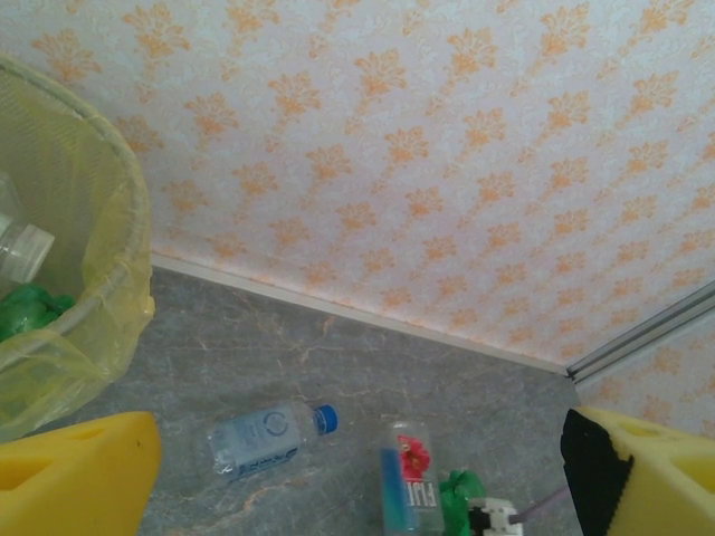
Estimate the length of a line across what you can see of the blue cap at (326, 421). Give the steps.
Actual size ≈ 3.2 cm
Endpoints: (322, 405), (329, 432)
Size in the image = √((329 − 322)² + (432 − 405)²) = 28 px
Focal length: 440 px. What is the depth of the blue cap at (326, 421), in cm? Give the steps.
Depth = focal length × actual size / size in the image = 440 × 3.2 / 28 = 50.3 cm
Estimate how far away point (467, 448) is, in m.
0.653
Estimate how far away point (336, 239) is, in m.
0.632
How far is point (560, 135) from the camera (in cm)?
52.5
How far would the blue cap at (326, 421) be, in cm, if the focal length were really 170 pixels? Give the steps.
Depth = focal length × actual size / size in the image = 170 × 3.2 / 28 = 19.4 cm
